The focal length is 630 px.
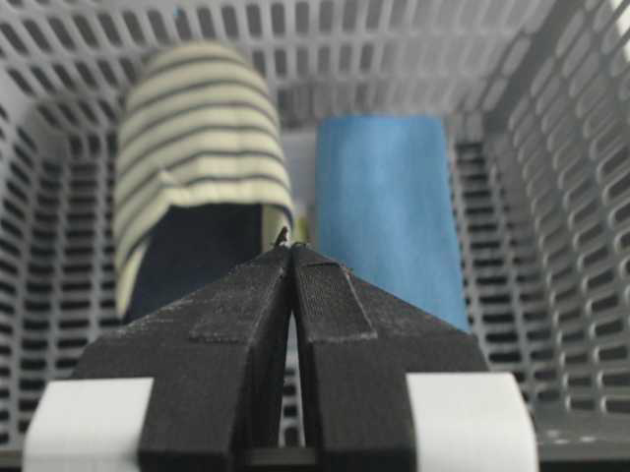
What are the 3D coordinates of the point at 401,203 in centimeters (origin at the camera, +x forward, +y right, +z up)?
(38.4, 6.0, 1.8)

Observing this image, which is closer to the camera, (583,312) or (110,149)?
(583,312)

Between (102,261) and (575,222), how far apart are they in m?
0.340

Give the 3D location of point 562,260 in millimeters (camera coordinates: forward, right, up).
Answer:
(432, 179, -20)

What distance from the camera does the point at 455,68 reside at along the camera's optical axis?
48.0 cm

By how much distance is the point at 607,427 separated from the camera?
14.53 inches

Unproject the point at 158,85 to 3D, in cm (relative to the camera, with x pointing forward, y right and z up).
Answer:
(40.9, -9.5, 9.6)

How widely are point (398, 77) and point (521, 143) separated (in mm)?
108

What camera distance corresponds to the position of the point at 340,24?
435 mm

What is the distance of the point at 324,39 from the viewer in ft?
1.465

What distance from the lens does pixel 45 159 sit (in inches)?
19.69

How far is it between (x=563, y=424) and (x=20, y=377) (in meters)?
0.365

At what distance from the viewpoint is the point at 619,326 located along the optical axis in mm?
376

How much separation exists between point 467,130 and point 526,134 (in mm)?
62

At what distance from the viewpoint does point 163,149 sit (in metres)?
0.383

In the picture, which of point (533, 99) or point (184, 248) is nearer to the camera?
point (184, 248)

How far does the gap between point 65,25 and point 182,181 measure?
149 millimetres

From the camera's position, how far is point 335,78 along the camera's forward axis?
481mm

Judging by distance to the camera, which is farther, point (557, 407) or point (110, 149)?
point (110, 149)

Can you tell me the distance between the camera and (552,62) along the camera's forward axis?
0.436 m

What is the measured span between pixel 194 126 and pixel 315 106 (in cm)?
14.6
